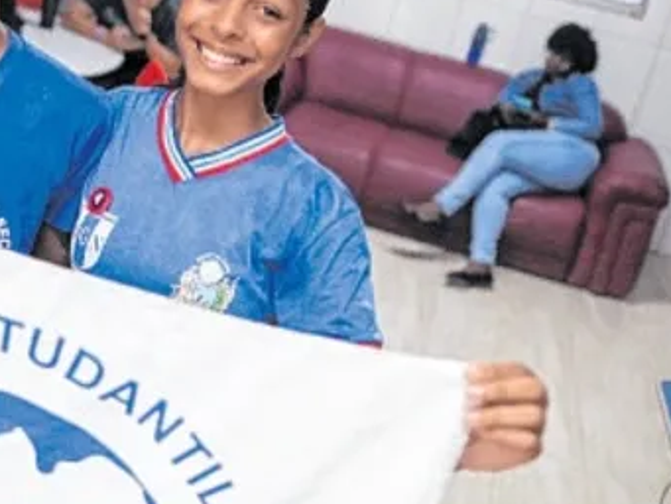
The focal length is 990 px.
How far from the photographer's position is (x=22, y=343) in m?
0.99

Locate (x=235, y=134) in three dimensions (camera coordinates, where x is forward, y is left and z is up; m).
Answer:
(1.20, 0.12, 0.14)

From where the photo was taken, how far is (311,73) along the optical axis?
529 centimetres

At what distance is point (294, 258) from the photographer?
1.18 m

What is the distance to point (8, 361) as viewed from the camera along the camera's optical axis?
39.3 inches

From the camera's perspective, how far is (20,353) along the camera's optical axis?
0.99 metres

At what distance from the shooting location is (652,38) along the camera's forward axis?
5305 millimetres

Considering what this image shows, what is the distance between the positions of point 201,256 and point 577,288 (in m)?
3.99

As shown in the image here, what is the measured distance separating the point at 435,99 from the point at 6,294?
4.42 m

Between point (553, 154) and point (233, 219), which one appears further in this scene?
point (553, 154)

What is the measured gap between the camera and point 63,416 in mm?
1013

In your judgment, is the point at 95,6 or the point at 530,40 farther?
the point at 530,40

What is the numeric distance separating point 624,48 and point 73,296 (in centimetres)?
482

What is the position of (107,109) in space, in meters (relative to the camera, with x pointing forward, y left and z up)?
(1.29, 0.30, 0.19)

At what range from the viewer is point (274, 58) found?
1178mm

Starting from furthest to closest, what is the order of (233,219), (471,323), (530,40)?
(530,40)
(471,323)
(233,219)

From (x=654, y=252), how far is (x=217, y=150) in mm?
4901

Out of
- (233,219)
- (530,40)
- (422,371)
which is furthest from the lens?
(530,40)

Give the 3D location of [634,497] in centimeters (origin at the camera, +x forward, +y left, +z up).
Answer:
(334, -93, -77)

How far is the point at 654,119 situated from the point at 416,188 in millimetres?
1444

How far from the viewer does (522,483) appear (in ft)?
10.7

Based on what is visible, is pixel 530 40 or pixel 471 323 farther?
pixel 530 40

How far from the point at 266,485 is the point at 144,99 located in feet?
1.74
